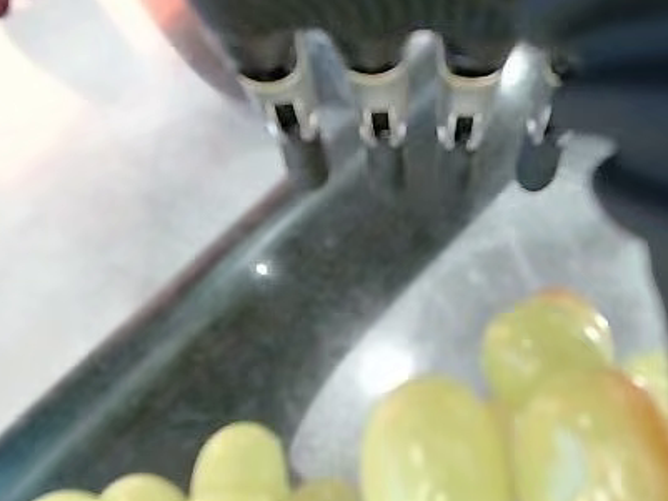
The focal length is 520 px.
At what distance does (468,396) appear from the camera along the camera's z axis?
0.270 ft

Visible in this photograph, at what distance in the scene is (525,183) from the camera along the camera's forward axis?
0.142 metres

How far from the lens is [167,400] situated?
19.9 centimetres

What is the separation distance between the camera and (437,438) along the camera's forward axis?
76mm

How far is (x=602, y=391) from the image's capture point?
74 millimetres

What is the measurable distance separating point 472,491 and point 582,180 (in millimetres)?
140

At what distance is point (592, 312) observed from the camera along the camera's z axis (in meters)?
0.108

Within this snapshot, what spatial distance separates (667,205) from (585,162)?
0.480 feet

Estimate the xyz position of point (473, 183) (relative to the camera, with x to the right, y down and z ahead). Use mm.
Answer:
(52, -25, 190)

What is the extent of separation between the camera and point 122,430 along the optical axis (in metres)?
0.199

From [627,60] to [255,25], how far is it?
2.28 inches

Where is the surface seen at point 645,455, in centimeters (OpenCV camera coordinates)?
(4.5, 2.9, 6.6)

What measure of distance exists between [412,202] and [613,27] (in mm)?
148

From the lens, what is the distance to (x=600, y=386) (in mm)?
75

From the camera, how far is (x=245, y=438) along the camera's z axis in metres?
0.120

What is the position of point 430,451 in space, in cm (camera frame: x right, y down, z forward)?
(1.5, 3.1, 7.5)
